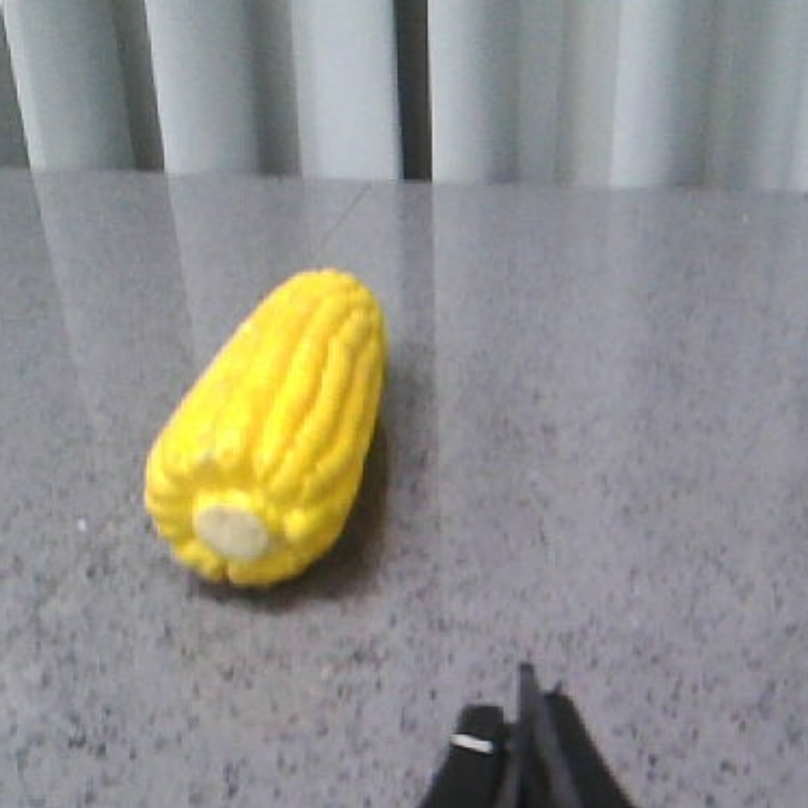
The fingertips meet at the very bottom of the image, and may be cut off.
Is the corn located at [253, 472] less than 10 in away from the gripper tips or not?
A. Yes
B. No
A
